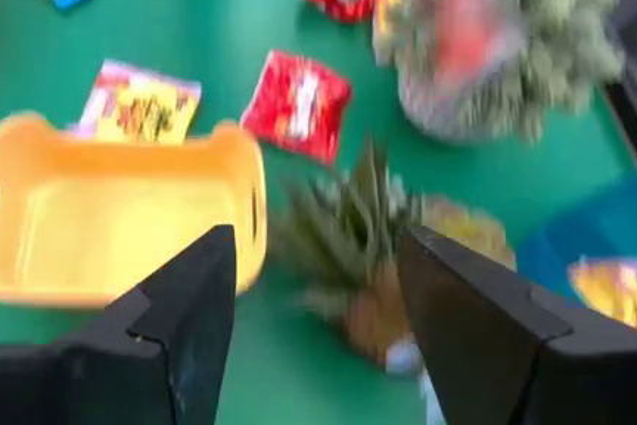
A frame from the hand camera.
> How wide should I open the fingers to get around the red candy at pixel column 291, row 118? Roughly is fine.
70 millimetres
> Work out how far the red candy at pixel column 291, row 118 is from the camera's viewpoint. Roughly is fine.
360 millimetres
